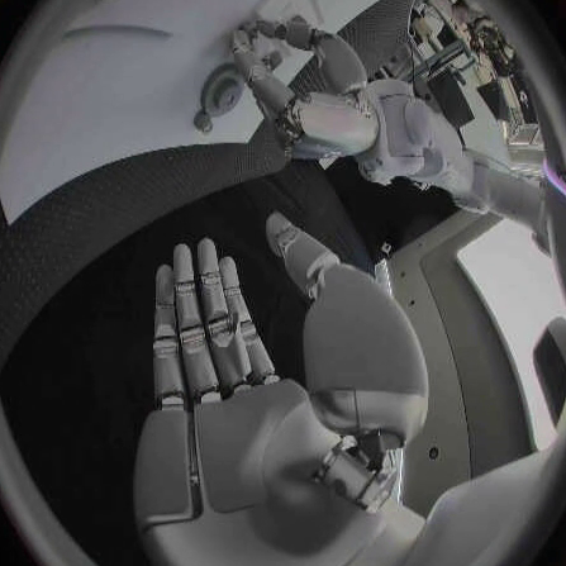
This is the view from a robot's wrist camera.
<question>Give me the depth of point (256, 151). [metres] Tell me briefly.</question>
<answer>The distance from the camera to point (256, 151) is 0.379 metres.</answer>
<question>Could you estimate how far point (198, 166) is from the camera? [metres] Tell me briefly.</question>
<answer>Point (198, 166) has a depth from the camera of 0.246 metres.</answer>
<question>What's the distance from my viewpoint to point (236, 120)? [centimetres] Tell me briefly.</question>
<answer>Looking through the camera, point (236, 120) is about 22.3 centimetres away.</answer>
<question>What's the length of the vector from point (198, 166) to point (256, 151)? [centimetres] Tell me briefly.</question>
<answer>Point (198, 166) and point (256, 151) are 18.7 centimetres apart.</answer>
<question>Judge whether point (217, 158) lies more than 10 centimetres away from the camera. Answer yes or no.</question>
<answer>Yes.</answer>
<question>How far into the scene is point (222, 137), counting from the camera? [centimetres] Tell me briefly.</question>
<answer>Point (222, 137) sits 23.3 centimetres from the camera.</answer>
